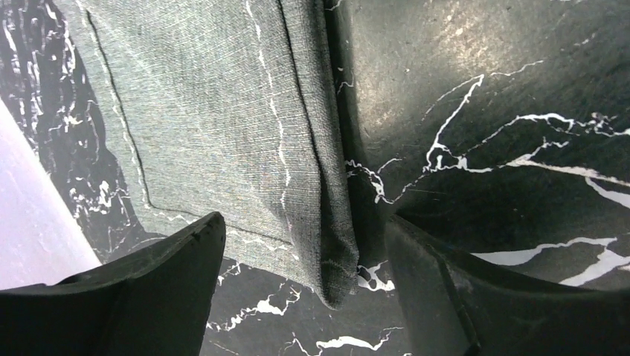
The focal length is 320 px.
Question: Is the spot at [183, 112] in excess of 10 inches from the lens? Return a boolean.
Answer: false

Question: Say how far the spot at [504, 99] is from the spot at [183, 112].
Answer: 7.4 inches

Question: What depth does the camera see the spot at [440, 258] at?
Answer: 3.6 inches

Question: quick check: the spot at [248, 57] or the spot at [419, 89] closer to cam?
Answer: the spot at [419, 89]

